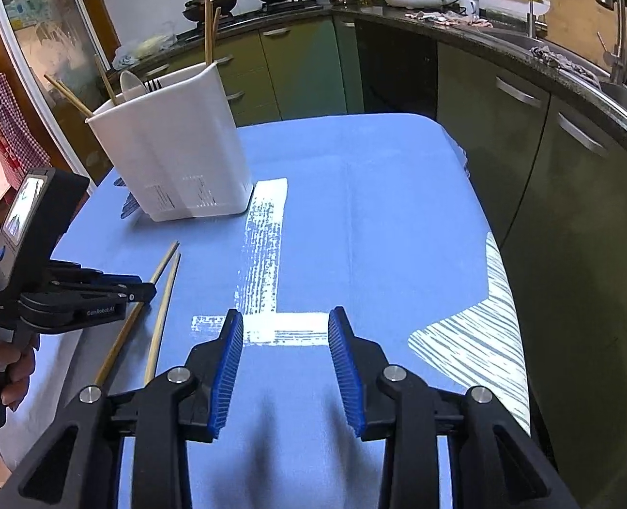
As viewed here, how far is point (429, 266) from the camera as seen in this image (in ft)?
0.79

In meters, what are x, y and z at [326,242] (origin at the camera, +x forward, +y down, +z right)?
(0.275, -0.011, 0.012)

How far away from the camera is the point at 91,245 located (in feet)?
1.09

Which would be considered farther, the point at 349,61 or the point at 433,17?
the point at 349,61

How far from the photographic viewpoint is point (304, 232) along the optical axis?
0.29 meters

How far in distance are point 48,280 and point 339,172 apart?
12.12 inches

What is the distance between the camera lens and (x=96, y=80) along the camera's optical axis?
107.2 centimetres

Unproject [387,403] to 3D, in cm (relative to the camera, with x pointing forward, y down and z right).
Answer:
(7.1, 4.0, 2.1)

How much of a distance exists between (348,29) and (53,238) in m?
1.48

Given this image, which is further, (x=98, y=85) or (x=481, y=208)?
(x=98, y=85)

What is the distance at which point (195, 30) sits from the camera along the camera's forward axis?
1338 millimetres

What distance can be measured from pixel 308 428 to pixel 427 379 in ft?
0.29

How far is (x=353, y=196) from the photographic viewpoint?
12.21 inches

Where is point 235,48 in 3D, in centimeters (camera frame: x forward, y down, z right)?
(121.2, -104.9, -36.8)

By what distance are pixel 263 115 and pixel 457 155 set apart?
148.0cm

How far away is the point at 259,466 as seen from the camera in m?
0.16

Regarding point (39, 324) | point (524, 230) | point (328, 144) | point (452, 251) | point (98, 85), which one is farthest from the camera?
point (98, 85)

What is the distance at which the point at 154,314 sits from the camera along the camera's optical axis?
0.25 metres

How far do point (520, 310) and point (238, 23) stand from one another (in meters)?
1.73

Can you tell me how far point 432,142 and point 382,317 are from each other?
0.866 ft

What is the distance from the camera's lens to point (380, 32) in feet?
2.88

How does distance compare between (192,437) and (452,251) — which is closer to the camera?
(192,437)

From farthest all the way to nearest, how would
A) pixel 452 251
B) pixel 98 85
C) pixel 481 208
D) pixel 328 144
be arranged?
pixel 98 85 > pixel 328 144 > pixel 481 208 > pixel 452 251
